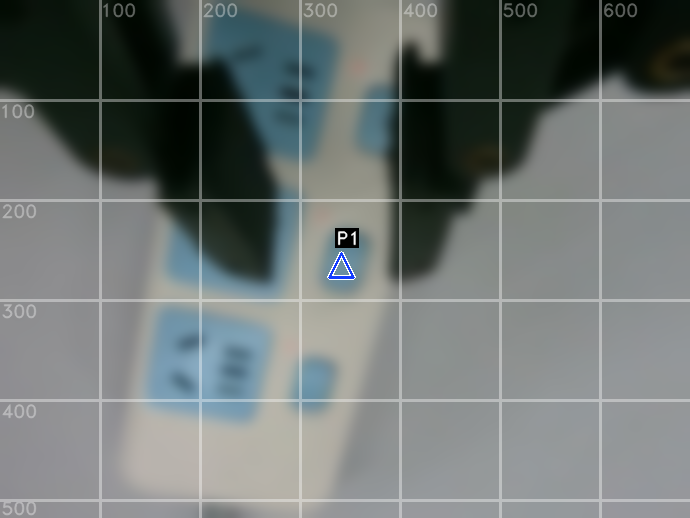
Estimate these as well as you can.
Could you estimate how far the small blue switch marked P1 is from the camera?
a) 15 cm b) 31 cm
a) 15 cm
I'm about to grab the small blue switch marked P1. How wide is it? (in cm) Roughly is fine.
1 cm.
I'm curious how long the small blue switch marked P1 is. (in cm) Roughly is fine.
2 cm.
